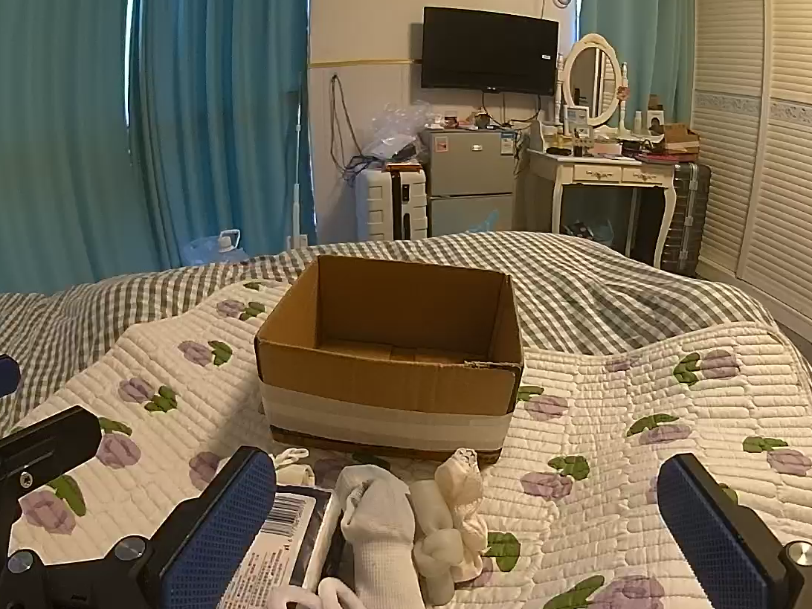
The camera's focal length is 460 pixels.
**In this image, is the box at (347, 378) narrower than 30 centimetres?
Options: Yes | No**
Yes

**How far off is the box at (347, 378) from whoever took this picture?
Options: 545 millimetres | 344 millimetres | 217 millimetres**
344 millimetres

